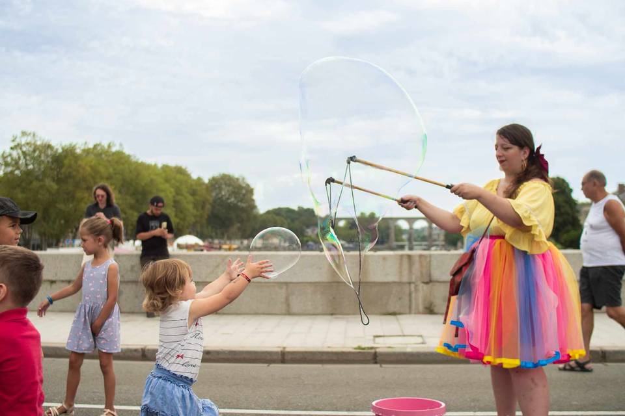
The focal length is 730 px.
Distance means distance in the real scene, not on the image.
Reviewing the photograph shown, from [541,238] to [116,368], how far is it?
544 cm

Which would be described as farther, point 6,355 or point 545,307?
point 545,307

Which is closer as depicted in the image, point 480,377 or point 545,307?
point 545,307

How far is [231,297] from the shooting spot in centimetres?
369

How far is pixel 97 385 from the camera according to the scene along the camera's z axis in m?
6.95

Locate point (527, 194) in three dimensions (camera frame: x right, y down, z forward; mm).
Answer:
(1195, -74, 4043)

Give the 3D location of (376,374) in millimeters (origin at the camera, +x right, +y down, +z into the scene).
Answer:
(672, 1750, 7609)

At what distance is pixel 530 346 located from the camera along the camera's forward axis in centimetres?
395

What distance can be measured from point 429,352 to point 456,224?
4.21 meters

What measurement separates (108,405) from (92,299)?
785 mm

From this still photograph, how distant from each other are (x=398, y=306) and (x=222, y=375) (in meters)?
4.27

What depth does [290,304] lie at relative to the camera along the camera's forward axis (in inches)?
449

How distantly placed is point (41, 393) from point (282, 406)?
3.38 metres

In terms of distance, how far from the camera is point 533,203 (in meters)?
3.98

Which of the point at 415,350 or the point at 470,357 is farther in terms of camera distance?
the point at 415,350

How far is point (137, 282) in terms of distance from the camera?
1178cm

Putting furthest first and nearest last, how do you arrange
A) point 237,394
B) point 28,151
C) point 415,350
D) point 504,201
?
point 28,151 > point 415,350 > point 237,394 > point 504,201

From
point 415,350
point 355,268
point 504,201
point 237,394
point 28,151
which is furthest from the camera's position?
point 28,151

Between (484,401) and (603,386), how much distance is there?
4.27 feet

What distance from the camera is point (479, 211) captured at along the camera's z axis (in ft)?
14.0

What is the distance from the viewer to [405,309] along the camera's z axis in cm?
1123

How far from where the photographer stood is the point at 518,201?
3973mm

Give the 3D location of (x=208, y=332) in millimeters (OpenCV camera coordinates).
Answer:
(-1413, 1696, 9875)
